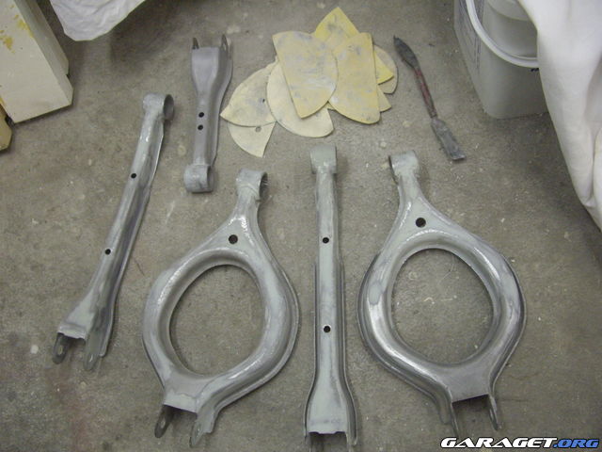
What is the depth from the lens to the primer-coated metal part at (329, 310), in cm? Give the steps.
Edges: (322, 144), (347, 451)
Actual size across the view ~ 37.3 cm
Apparent size = sqrt((347 - 322)**2 + (451 - 144)**2) = 308 px
Focal length ~ 660 px
Distance from the camera = focal length * actual size / apparent size = 660 * 37.3 / 308 = 79.9 cm
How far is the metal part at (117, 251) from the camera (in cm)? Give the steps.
Edges: (162, 94), (85, 368)
Actual size across the view ~ 38.0 cm
Apparent size = sqrt((162 - 85)**2 + (368 - 94)**2) = 285 px
Distance from the camera = focal length * actual size / apparent size = 660 * 38.0 / 285 = 88.0 cm
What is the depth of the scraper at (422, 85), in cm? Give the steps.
Edges: (395, 36), (458, 161)
Actual size across the view ~ 19.1 cm
Apparent size = sqrt((458 - 395)**2 + (161 - 36)**2) = 140 px
Distance from the camera = focal length * actual size / apparent size = 660 * 19.1 / 140 = 90.0 cm
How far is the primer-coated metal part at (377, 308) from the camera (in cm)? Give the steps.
Edges: (393, 155), (497, 426)
Actual size across the view ~ 34.3 cm
Apparent size = sqrt((497 - 393)**2 + (426 - 155)**2) = 290 px
Distance from the camera = focal length * actual size / apparent size = 660 * 34.3 / 290 = 78.1 cm
